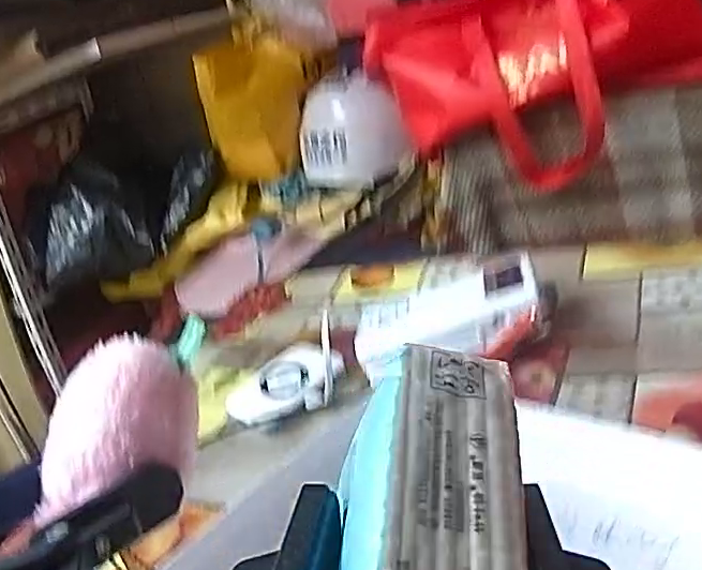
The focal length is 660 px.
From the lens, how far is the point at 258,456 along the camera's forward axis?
0.462 metres

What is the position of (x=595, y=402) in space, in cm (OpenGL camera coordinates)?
(16.0, -7.6, -41.0)

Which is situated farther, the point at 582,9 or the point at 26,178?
the point at 26,178

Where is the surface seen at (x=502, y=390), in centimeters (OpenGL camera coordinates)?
(2.7, -1.9, -11.6)

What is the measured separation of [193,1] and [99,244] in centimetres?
42.0

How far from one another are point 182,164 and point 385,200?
1.184ft

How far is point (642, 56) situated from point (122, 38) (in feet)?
2.143

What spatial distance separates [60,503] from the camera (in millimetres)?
193

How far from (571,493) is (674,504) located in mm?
60

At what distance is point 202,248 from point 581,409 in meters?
0.767

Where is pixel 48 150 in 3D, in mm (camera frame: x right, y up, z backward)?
(-561, 253, -1119)

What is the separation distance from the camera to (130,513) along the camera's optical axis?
17.1 centimetres

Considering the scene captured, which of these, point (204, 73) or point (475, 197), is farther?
point (204, 73)

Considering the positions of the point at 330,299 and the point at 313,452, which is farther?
the point at 330,299

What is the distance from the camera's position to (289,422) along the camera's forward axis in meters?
0.490

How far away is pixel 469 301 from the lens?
486 millimetres

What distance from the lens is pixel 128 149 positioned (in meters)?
1.125

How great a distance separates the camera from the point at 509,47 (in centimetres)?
66.6

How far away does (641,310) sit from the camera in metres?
0.481

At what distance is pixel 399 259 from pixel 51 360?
2.162ft

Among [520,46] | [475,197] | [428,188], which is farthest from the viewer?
[428,188]

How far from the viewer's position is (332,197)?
925mm

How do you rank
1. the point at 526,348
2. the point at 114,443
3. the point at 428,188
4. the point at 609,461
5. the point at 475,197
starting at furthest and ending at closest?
1. the point at 428,188
2. the point at 475,197
3. the point at 526,348
4. the point at 609,461
5. the point at 114,443
